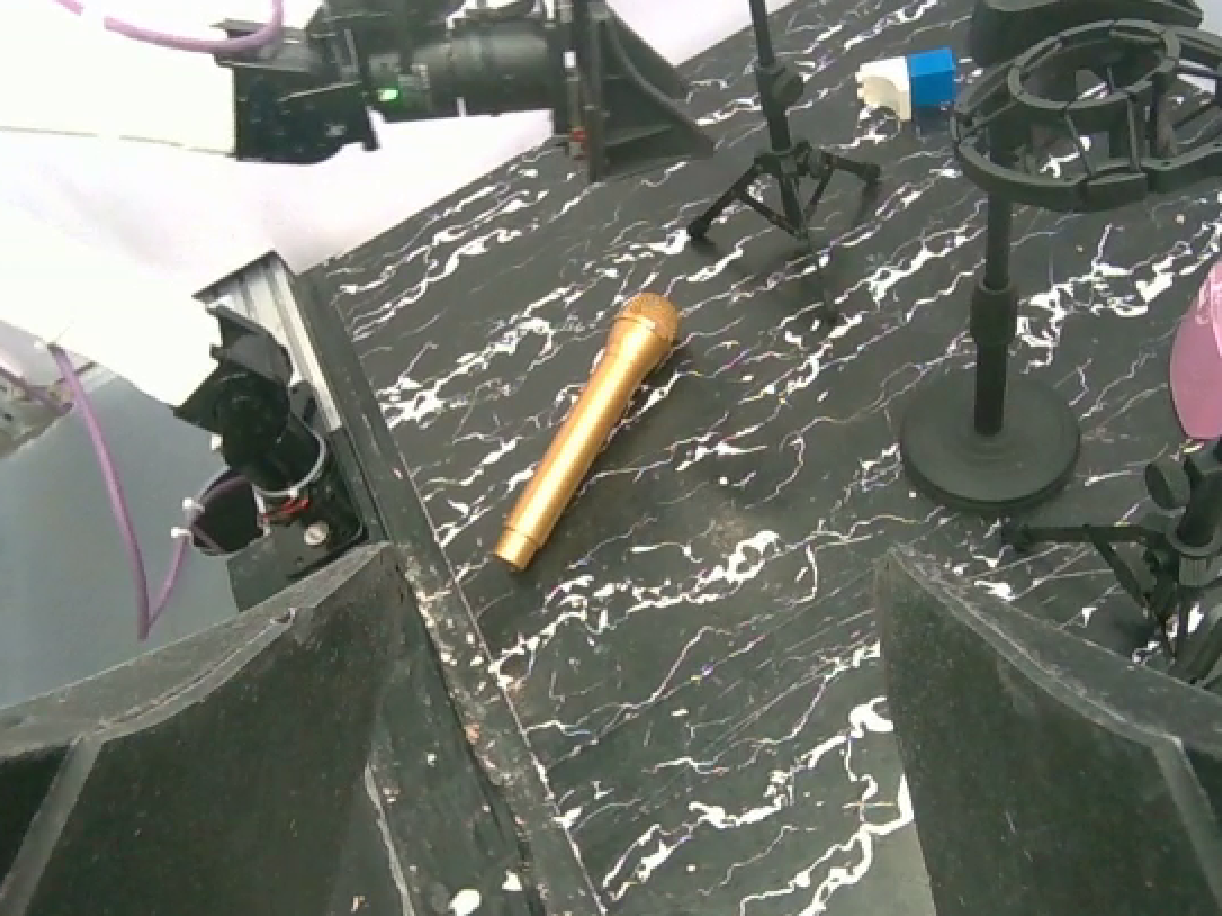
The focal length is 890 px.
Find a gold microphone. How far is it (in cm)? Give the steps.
Location: (644, 334)
Endpoints: (516, 569), (663, 298)
Apparent size = √((663 − 516)² + (569 − 298)²) = 308 px
Physical size ≈ 23.1 cm
Depth = focal length × physical size / apparent size = 890 × 23.1 / 308 = 66.8 cm
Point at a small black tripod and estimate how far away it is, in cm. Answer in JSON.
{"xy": [779, 91], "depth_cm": 60.1}
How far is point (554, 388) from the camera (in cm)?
70.4
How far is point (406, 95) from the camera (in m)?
0.516
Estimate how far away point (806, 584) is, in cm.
55.1
